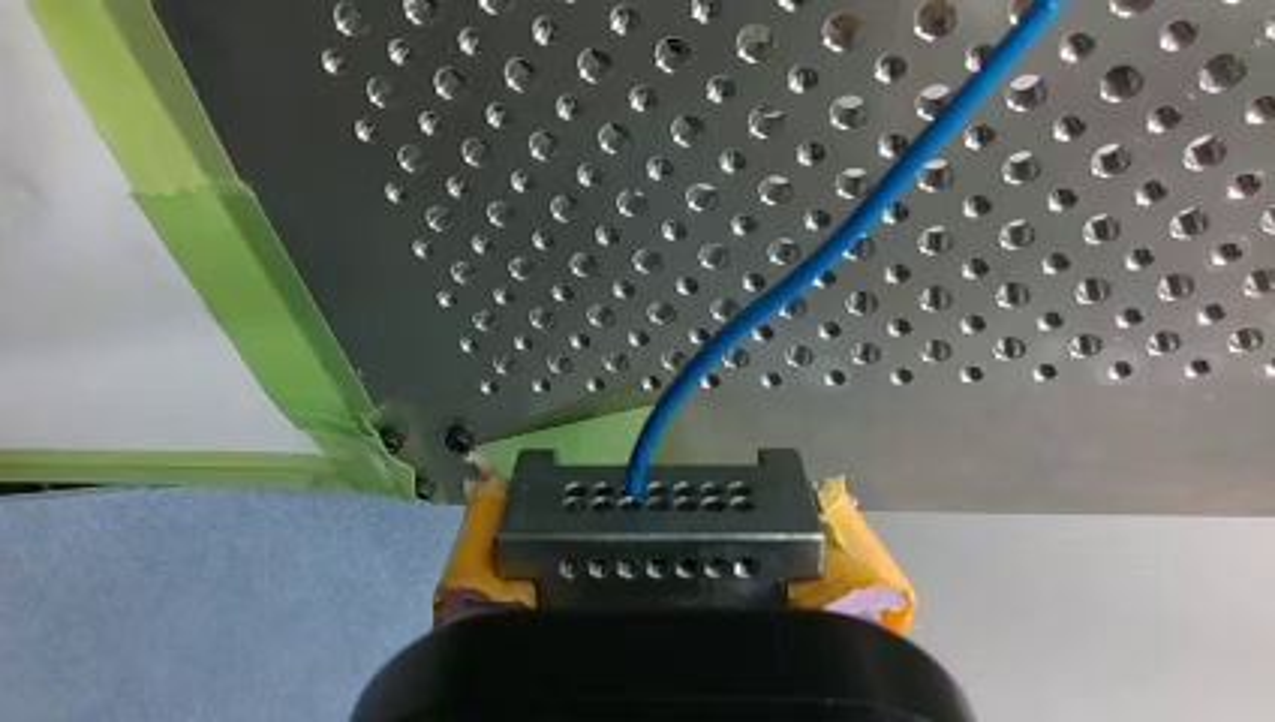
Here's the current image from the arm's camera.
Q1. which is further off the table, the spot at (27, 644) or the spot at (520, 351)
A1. spot at (27, 644)

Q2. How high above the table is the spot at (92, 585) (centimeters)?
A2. 1.9

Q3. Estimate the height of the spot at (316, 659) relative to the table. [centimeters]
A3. 1.8

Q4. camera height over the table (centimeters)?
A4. 21.3

